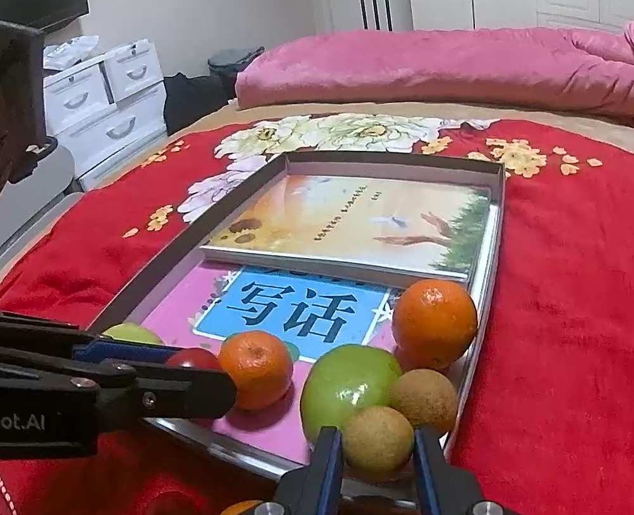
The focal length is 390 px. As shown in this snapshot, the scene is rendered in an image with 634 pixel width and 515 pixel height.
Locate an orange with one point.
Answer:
[237,512]

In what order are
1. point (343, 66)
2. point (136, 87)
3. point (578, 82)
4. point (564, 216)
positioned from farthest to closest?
point (136, 87), point (343, 66), point (578, 82), point (564, 216)

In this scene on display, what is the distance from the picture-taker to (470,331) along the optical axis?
0.163 meters

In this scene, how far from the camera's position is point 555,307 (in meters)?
0.190

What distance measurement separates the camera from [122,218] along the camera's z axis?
0.426 metres

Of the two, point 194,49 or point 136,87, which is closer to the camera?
point 136,87

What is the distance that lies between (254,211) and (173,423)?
0.222m

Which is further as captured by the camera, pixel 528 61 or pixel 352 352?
pixel 528 61

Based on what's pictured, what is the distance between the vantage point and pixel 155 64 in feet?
4.654

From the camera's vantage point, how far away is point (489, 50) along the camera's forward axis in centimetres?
62.1

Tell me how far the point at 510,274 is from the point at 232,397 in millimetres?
182

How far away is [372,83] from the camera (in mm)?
679

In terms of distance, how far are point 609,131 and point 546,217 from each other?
15.02 inches

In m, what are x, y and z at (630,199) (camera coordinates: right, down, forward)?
(0.271, -0.069, 0.261)

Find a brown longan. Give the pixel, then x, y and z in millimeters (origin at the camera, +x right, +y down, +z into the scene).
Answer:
[379,443], at (17, 53, 100)

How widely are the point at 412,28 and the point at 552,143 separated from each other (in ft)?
9.989

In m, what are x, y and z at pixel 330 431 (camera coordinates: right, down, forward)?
(0.003, 0.052, 0.108)

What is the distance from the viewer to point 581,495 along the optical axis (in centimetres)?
10.6

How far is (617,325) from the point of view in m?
0.168
